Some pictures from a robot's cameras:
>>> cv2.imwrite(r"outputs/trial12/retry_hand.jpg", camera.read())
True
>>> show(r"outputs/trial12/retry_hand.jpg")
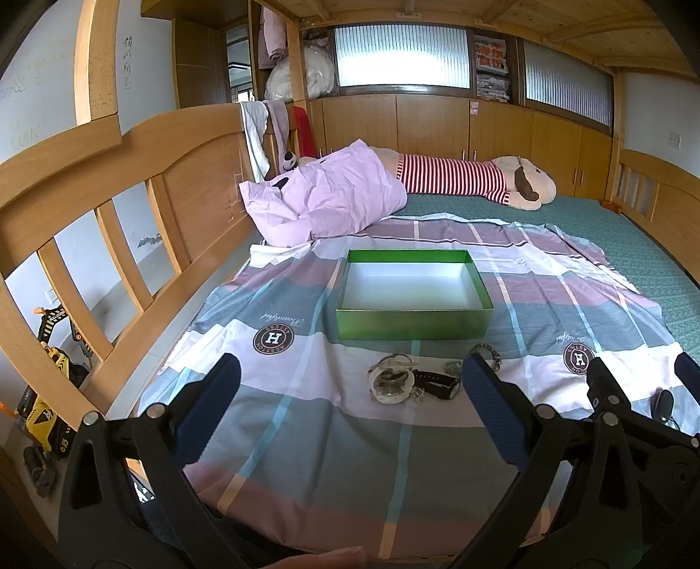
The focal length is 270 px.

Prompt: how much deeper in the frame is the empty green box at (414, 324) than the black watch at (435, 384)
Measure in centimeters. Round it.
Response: That's about 8 centimetres.

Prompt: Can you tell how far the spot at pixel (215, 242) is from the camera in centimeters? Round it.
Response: Approximately 66 centimetres.

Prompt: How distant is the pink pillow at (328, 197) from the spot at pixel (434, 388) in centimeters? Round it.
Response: The distance is about 64 centimetres.

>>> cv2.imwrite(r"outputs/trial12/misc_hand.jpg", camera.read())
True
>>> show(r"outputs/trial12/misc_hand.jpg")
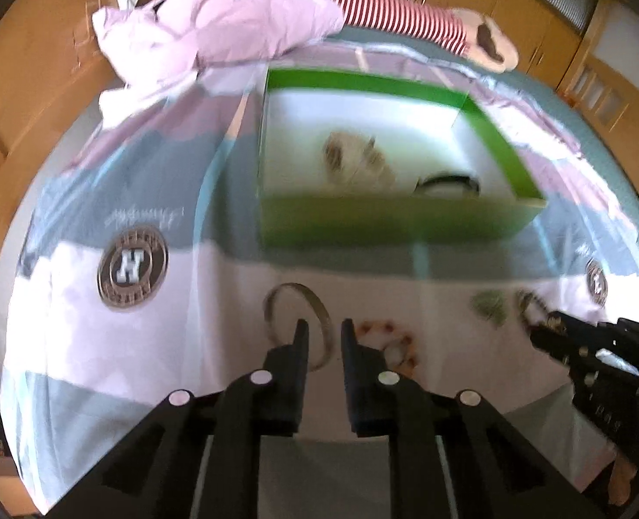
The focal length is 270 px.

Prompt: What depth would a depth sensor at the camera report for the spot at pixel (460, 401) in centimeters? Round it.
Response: Its depth is about 6 centimetres.

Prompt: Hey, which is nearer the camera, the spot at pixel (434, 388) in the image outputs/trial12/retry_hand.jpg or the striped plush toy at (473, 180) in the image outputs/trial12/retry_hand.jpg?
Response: The nearer one is the spot at pixel (434, 388) in the image outputs/trial12/retry_hand.jpg.

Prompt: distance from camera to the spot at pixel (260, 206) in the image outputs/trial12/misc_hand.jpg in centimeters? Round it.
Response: The spot at pixel (260, 206) in the image outputs/trial12/misc_hand.jpg sits about 17 centimetres away.

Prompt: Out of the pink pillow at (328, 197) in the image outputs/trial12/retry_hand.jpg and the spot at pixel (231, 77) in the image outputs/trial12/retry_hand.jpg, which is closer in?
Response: Going with the pink pillow at (328, 197) in the image outputs/trial12/retry_hand.jpg.

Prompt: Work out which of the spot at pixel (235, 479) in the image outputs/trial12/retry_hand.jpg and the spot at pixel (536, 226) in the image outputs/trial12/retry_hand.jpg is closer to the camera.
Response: I'd say the spot at pixel (235, 479) in the image outputs/trial12/retry_hand.jpg.

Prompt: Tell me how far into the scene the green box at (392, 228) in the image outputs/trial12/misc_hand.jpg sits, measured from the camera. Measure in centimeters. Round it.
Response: I'd say 21 centimetres.

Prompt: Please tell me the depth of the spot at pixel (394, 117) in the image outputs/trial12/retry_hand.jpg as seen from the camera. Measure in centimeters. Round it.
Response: It's 119 centimetres away.

